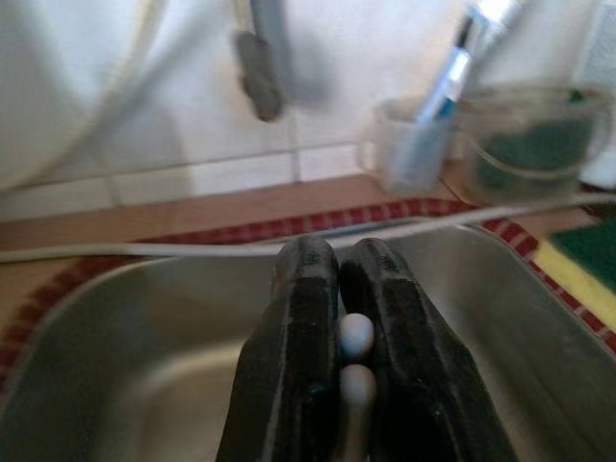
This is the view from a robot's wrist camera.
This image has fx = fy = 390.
Let me check the distance from the spot at 397,320 to the spot at 326,202. Measure in cm. Format: JSON
=> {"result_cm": 31.9}
Is the camera more than 22 cm away from the spot at 333,71? Format: JSON
=> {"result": true}
What's the range from the camera to the spot at 397,320? Measure in cm. Format: JSON
=> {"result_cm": 6.6}
Distance, the spot at 71,141 to the spot at 368,92? Measure in cm. Format: JSON
=> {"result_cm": 27.8}
What distance separates the spot at 404,94 from the camera? Measure in cm. Format: JSON
=> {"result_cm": 38.0}
